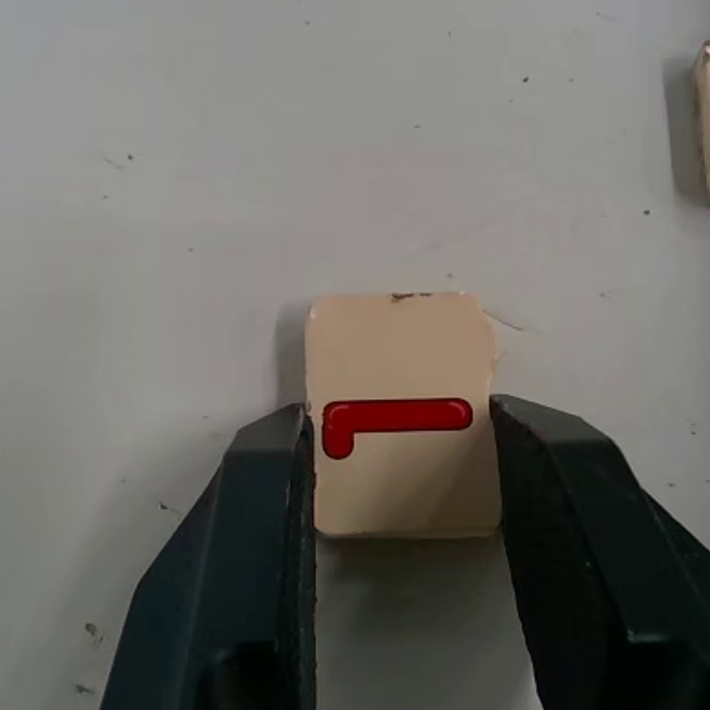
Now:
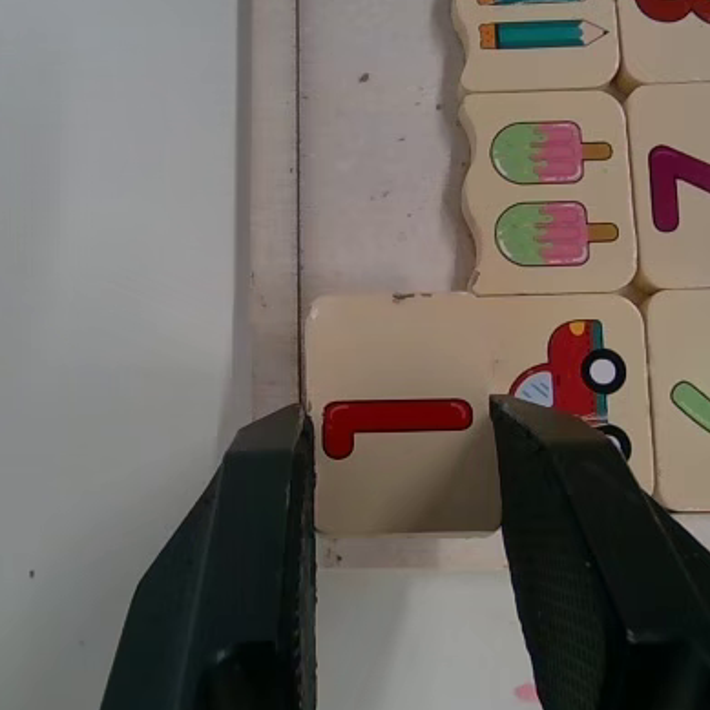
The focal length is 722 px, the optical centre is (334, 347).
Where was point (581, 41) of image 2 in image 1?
out of view
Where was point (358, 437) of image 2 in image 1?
moved
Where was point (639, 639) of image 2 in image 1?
on the gripper
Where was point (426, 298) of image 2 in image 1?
moved
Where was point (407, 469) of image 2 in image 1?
moved
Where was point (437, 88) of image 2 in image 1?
out of view
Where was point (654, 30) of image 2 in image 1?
out of view
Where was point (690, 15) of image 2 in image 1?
out of view
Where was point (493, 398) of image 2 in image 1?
on the gripper
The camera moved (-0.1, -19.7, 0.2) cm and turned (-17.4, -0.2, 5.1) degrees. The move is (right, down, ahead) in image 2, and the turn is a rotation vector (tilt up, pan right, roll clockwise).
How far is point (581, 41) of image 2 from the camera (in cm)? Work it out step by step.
In image 1: out of view, so can't triangulate
Depth ~ 12.3 cm
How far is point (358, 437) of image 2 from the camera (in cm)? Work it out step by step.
In image 1: it moved, so can't triangulate
Depth ~ 9.7 cm
